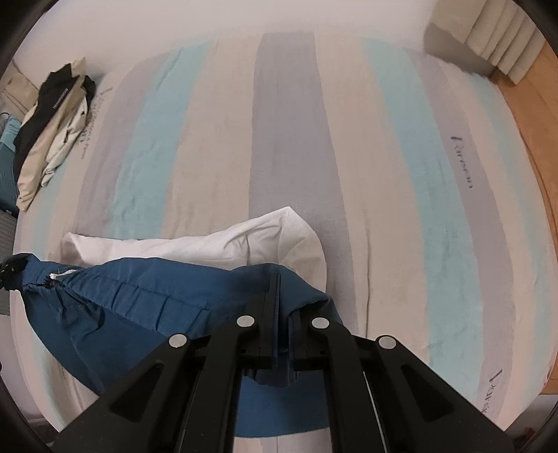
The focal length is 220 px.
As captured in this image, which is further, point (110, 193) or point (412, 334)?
point (110, 193)

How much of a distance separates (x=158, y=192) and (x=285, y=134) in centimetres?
23.4

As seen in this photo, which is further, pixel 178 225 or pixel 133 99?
pixel 133 99

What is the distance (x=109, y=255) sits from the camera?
0.876 ft

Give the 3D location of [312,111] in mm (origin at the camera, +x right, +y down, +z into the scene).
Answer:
(54, -214, 353)

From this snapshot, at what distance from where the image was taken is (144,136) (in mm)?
350

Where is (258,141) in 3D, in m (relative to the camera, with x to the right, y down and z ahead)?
(-0.041, -0.143, 0.337)

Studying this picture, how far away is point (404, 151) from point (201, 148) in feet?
1.182

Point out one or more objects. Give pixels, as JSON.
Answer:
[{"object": "white garment", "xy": [215, 244]}, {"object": "blue garment", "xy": [147, 307]}]

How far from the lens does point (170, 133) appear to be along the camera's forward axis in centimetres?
34.3

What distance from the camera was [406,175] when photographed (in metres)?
0.320

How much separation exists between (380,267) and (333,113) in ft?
0.925

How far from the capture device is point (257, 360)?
2.59 inches

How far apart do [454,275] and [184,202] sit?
1.478 feet

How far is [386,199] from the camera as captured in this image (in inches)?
12.18

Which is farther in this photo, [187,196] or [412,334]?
[187,196]

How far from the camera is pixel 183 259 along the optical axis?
0.254 m

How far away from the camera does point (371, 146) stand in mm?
335
